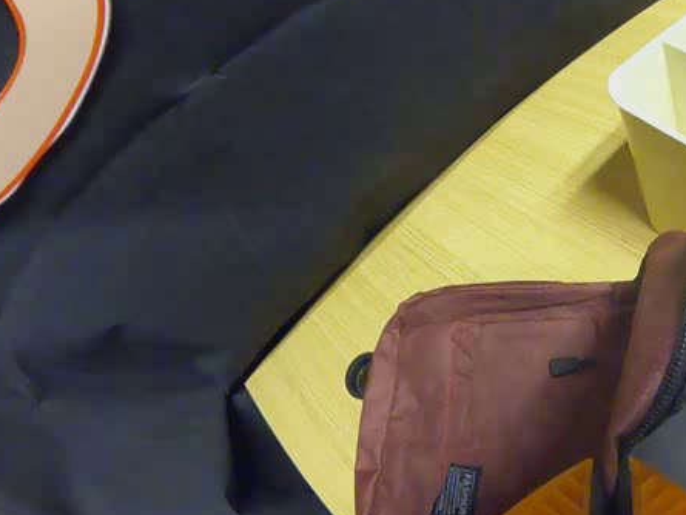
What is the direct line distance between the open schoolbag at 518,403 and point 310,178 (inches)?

12 inches

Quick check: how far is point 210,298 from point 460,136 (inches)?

14 inches

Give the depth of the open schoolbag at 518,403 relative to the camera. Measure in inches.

12 inches

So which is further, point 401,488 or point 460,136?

point 460,136

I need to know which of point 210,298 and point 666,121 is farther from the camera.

point 210,298

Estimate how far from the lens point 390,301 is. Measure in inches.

21 inches

